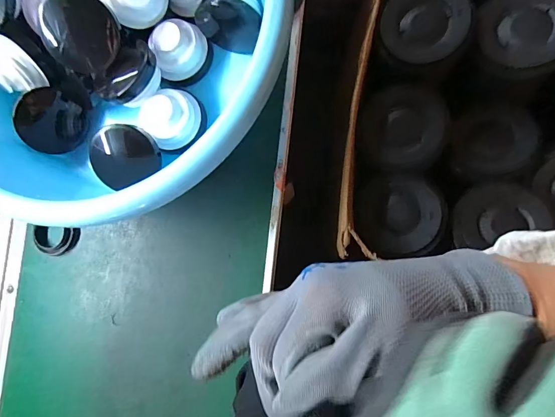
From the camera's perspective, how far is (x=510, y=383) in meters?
0.11

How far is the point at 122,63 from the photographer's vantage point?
41.3 cm

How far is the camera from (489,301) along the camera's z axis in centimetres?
19.6

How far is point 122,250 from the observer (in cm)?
44.2

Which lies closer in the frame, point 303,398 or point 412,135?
point 303,398

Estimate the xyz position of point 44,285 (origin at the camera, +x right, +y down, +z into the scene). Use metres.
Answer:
(-0.300, 0.099, 0.456)

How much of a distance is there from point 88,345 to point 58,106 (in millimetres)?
310

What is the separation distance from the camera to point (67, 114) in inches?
18.24

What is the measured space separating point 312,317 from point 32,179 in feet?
1.26

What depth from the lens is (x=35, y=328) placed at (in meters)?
0.46

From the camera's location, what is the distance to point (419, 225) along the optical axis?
48.6 centimetres

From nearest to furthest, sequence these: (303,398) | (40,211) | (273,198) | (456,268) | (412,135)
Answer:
(303,398), (456,268), (40,211), (273,198), (412,135)

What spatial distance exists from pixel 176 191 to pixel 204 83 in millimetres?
190

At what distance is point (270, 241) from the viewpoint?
41.4 cm

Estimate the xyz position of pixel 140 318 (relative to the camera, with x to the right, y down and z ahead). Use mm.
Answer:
(-168, 135, 434)

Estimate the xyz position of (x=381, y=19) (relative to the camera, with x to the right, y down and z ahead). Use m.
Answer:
(0.140, -0.253, 0.474)

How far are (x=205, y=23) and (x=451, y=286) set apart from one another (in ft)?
1.24

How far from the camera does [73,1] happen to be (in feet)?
1.33

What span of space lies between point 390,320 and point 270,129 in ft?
0.97

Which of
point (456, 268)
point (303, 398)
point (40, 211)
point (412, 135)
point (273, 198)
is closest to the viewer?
point (303, 398)

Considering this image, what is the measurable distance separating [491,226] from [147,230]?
1.479 feet

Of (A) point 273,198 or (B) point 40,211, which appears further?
(A) point 273,198

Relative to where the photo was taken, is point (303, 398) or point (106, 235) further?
point (106, 235)
